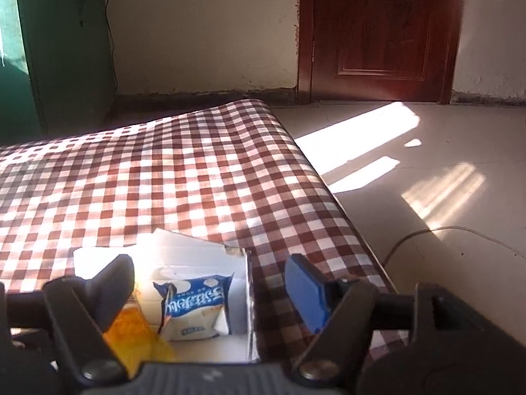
The span of the blue snack packet from edge to edge is 5cm.
Relative to the camera, the blue snack packet sits at a depth of 27cm.
